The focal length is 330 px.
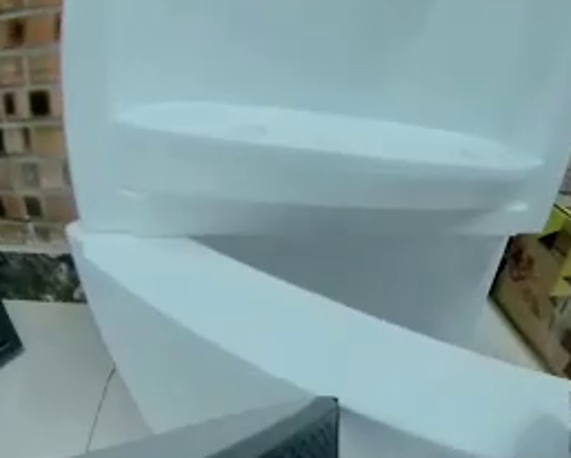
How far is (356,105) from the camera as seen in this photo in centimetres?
18.2

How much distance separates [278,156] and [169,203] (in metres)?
0.063

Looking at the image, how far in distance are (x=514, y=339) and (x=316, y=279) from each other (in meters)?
0.586

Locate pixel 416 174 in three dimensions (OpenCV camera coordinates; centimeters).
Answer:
(5.8, -2.6, 14.5)

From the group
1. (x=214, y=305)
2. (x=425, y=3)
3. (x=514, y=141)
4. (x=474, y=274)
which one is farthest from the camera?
(x=474, y=274)

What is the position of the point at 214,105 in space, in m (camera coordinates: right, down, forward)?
(-0.039, -0.062, 0.182)

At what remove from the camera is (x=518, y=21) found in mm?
148

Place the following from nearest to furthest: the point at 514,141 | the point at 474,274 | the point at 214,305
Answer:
the point at 214,305 < the point at 514,141 < the point at 474,274

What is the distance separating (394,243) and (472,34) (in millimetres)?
148

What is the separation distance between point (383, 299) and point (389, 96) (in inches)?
6.15

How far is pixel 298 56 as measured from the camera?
17.2 centimetres

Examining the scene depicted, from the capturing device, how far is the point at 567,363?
43.1cm

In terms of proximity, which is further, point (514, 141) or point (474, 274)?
point (474, 274)

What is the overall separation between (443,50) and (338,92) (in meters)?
0.065

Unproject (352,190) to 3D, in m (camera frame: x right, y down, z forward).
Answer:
(0.030, -0.018, 0.156)

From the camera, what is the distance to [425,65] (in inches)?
6.65

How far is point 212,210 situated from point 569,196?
752 millimetres

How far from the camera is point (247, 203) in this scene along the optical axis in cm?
17.1

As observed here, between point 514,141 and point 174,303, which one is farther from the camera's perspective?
point 514,141

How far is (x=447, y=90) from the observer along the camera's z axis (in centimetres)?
17.4

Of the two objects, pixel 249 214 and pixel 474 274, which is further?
pixel 474 274

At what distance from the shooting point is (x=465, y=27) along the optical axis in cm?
15.6

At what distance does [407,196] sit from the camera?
160 mm
